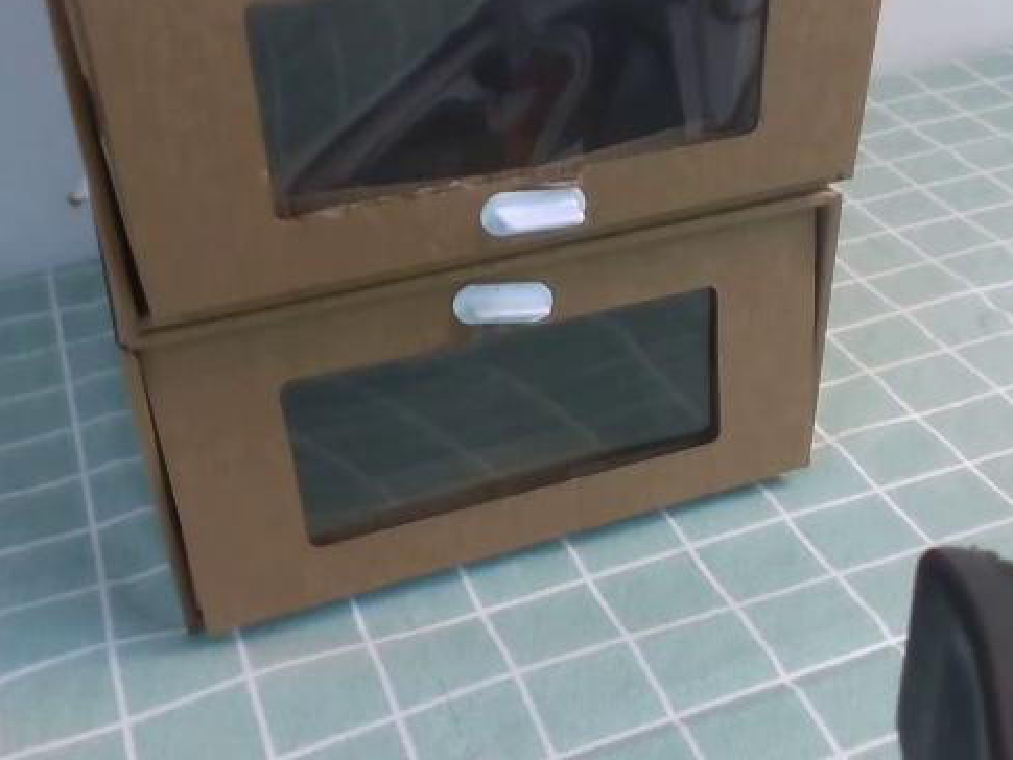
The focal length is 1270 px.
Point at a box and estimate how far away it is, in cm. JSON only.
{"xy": [354, 72], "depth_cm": 39.5}
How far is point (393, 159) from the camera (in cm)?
41.6
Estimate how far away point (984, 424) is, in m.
0.602
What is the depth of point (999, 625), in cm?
10.0
